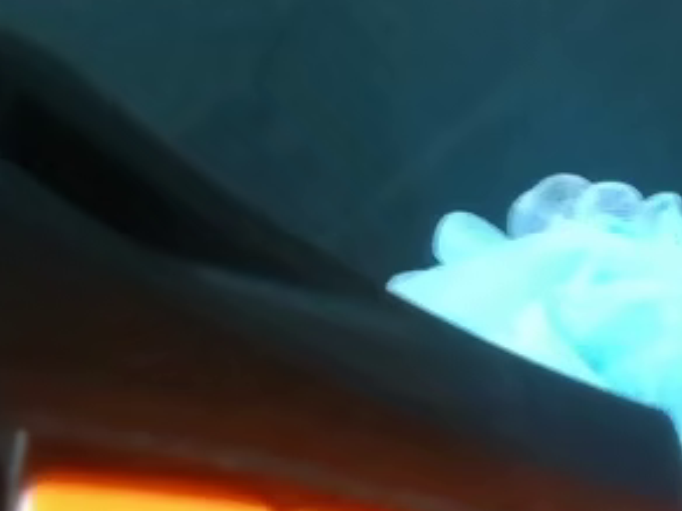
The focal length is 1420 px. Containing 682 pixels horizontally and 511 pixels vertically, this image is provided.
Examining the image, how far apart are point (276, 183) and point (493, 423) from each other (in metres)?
0.412

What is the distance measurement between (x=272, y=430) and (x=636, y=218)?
26.9 cm

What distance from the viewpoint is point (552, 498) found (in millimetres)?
108

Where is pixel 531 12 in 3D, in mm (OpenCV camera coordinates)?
(62, -79, 479)

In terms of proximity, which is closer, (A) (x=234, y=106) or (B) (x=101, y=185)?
(B) (x=101, y=185)

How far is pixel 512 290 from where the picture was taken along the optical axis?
1.119 feet

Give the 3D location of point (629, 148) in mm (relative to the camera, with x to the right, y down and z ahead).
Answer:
(88, -33, 445)

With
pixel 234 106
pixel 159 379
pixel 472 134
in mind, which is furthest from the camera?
pixel 234 106

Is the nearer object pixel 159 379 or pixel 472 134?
pixel 159 379

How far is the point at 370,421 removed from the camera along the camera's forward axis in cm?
10.5

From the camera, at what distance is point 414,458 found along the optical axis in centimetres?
10.6

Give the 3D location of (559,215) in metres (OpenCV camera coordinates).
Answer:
(0.056, -0.010, 0.374)

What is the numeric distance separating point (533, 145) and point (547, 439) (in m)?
0.362

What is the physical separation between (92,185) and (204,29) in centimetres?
43.3

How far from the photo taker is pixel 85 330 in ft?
0.328

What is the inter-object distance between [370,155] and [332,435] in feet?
1.298

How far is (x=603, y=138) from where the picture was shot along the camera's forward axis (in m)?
0.451

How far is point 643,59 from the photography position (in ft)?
1.482

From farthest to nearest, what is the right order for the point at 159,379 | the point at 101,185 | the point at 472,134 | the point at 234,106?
the point at 234,106 > the point at 472,134 > the point at 101,185 > the point at 159,379

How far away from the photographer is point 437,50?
49.5 centimetres

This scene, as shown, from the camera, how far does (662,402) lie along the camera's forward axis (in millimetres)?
315

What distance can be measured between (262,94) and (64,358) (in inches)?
17.20
